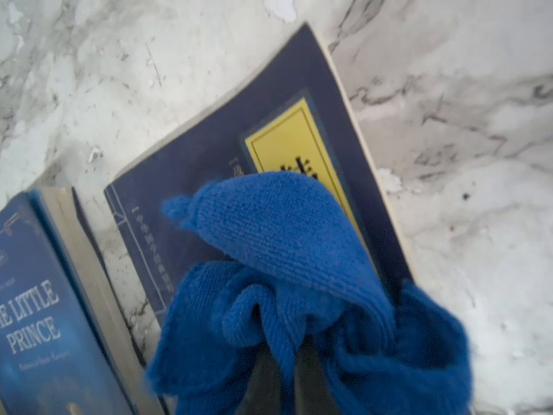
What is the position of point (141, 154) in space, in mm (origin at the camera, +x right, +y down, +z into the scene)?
(-73, -27, 125)

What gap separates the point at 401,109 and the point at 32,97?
0.674 ft

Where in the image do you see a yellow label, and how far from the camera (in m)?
(291, 143), 0.085 m

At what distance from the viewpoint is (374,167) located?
93mm

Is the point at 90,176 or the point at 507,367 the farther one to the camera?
the point at 90,176

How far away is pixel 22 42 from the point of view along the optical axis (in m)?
0.139

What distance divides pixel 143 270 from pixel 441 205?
0.143 meters

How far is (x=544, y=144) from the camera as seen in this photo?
77mm

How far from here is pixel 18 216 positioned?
12.9 cm

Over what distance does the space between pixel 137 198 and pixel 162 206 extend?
0.016m

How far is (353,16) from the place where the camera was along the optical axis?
3.46 inches

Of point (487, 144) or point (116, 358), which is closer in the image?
point (487, 144)

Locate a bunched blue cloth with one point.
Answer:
(281, 229)

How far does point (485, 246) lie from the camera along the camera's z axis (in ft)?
0.282

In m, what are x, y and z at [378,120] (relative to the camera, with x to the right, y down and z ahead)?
(0.040, -0.032, 0.090)

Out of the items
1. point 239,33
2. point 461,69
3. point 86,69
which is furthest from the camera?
point 86,69

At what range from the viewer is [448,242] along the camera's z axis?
0.089 metres

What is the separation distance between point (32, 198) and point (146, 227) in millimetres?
66

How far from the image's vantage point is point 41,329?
0.484ft
